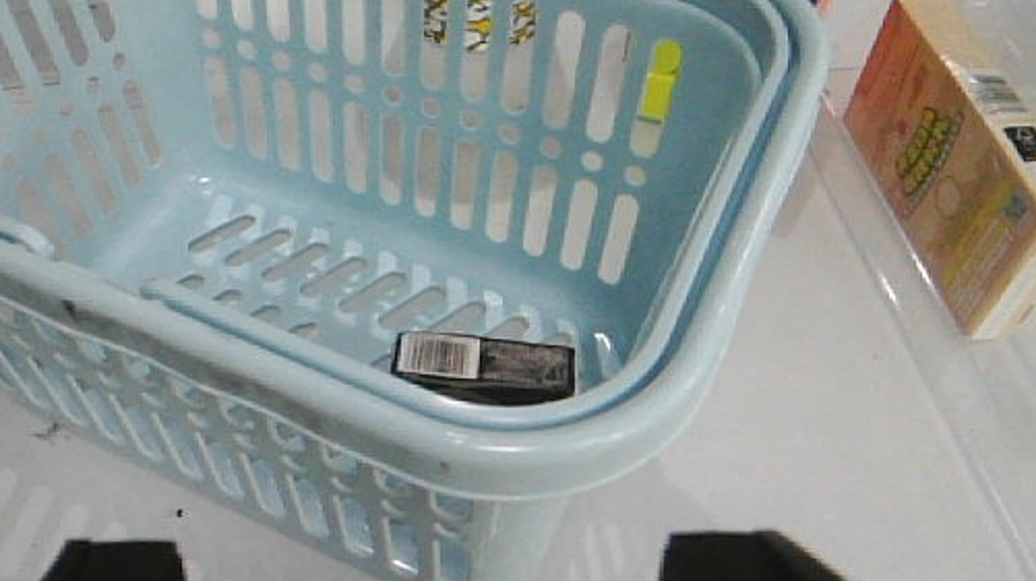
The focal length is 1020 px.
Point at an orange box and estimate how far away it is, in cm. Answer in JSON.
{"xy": [970, 172], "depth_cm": 45.9}
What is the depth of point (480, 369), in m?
0.404
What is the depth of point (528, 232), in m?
0.477
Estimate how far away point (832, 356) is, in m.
0.481
